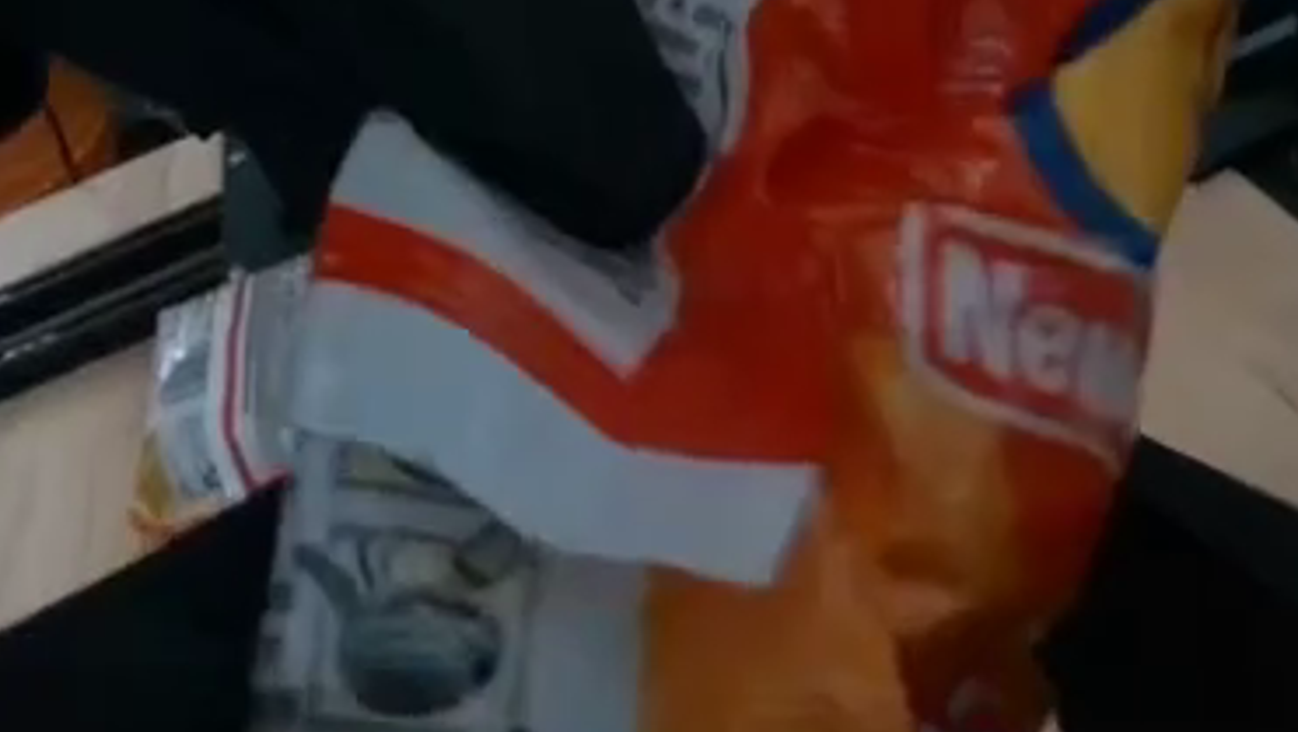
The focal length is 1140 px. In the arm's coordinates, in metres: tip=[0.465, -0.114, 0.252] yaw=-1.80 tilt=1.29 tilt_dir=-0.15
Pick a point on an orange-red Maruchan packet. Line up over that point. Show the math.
Orange-red Maruchan packet: pixel (788, 418)
Spot straight below the gripper: (749, 439)
Gap right in the image ≈ 0.009 m
Gap up in the image ≈ -0.028 m
Image right, in the arm's axes = (cos(yaw), sin(yaw)) = (cos(-1.80), sin(-1.80)) = (-0.227, -0.974)
Image up, in the arm's axes = (-sin(yaw), cos(yaw)) = (0.974, -0.227)
Move = gap right × image right + gap up × image up = 0.009 × (-0.227, -0.974) + (-0.028) × (0.974, -0.227) = (-0.029, -0.002) m
Target = tip + move = (0.465, -0.114) + (-0.029, -0.002) = (0.436, -0.116) m
Length of the move = √((-0.029)² + (-0.002)²) = 0.029 m
Lined up to begin with (within 0.02 m)? 0.029 ≥ 0.02, so no
